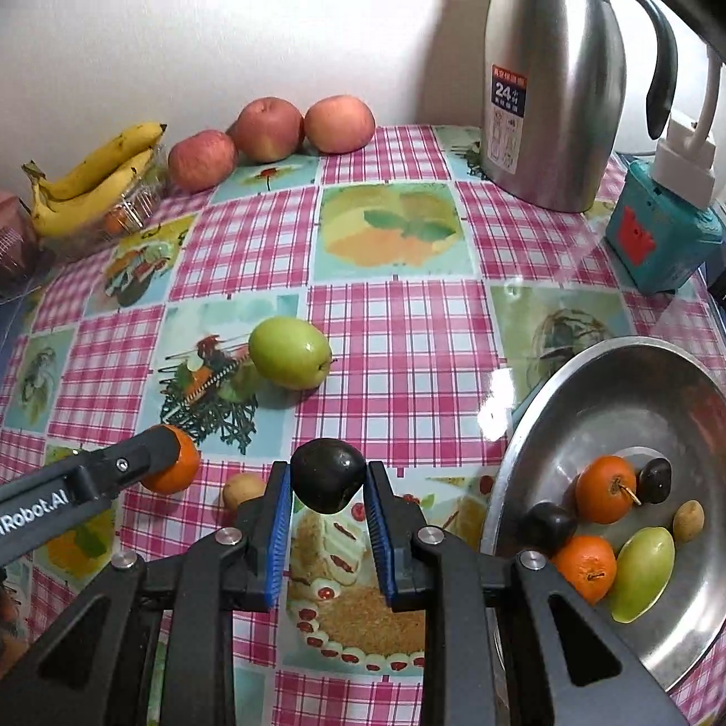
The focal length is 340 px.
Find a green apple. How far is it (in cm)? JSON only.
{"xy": [291, 352], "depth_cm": 17.6}
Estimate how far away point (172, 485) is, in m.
0.156
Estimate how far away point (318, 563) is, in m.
0.163
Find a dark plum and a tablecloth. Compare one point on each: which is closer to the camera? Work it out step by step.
Dark plum: at (327, 482), depth ≈ 10.6 cm
Tablecloth: at (399, 358), depth ≈ 19.7 cm
Depths: 10.6 < 19.7
Answer: dark plum
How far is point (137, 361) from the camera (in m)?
0.243
